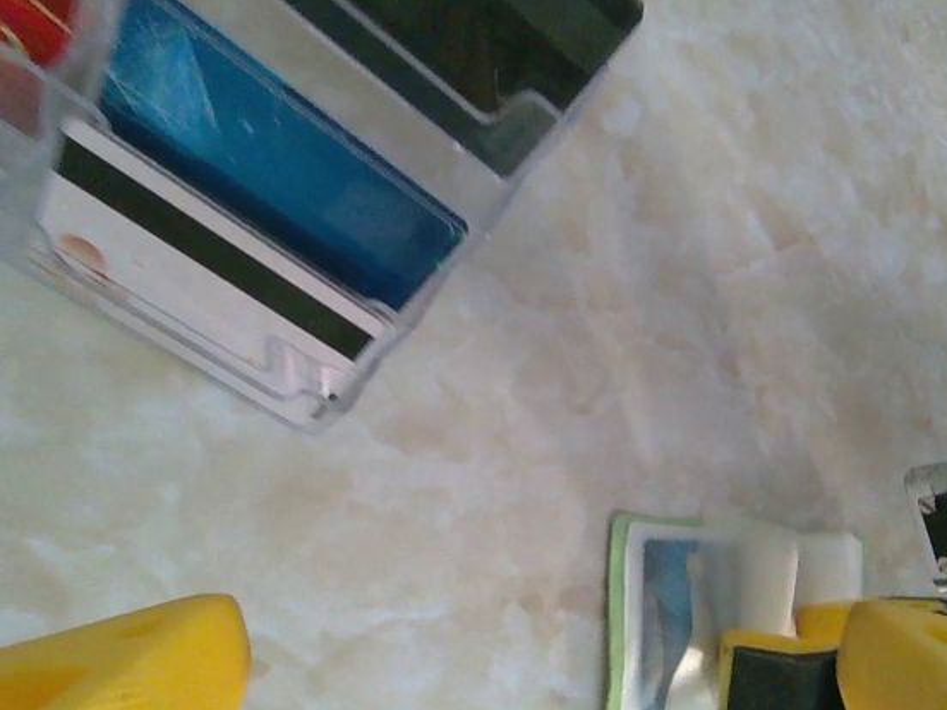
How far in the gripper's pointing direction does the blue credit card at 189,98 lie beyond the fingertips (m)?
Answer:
0.099
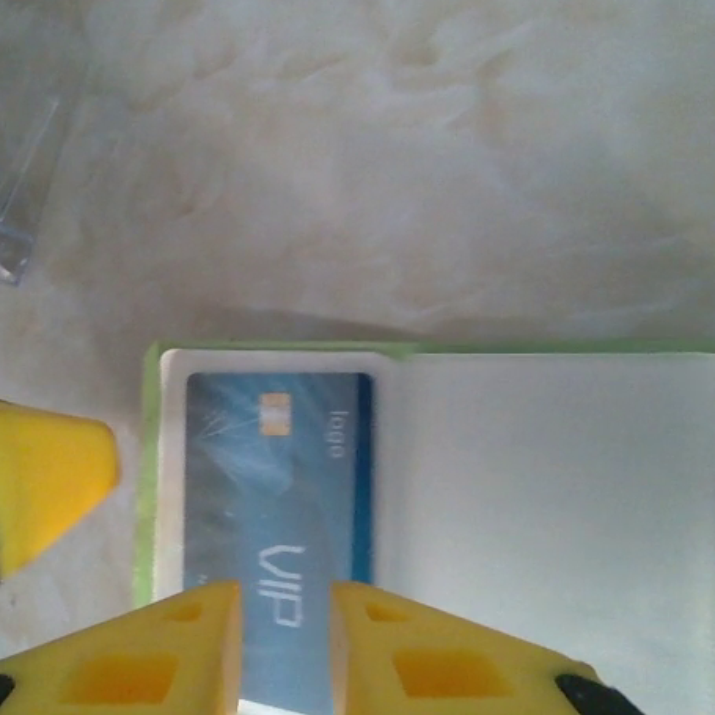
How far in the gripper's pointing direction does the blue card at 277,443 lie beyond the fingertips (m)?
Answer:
0.072
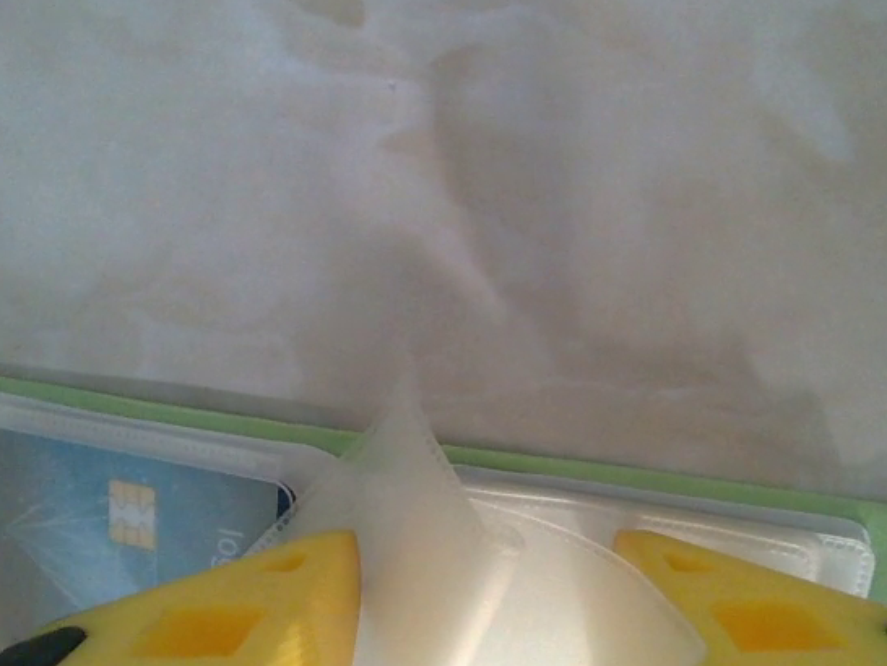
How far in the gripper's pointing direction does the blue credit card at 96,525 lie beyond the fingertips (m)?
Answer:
0.015
